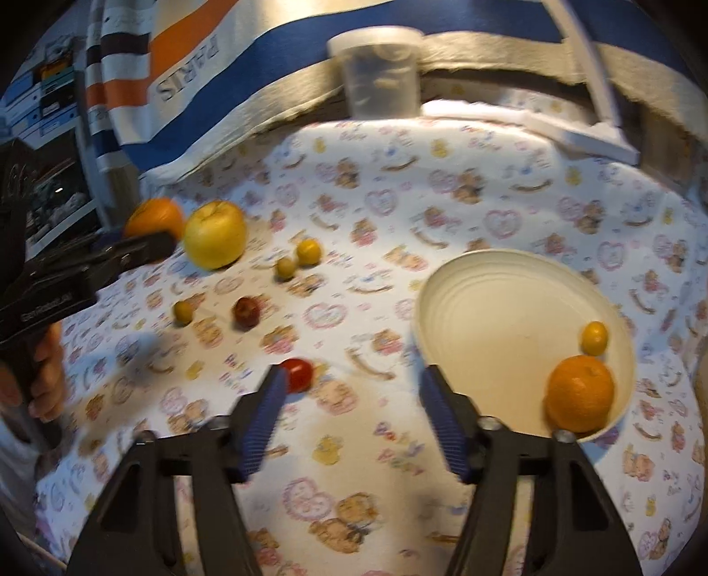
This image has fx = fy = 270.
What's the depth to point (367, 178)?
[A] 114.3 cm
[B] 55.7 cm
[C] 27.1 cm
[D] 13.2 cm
C
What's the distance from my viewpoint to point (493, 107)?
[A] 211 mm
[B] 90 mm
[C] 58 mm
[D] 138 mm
A
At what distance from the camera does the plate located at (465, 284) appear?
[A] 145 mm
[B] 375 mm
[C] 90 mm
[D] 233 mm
D
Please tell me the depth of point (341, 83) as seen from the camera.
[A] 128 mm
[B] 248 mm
B
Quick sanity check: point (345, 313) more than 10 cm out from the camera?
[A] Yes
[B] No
A
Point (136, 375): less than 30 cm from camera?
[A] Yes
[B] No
A
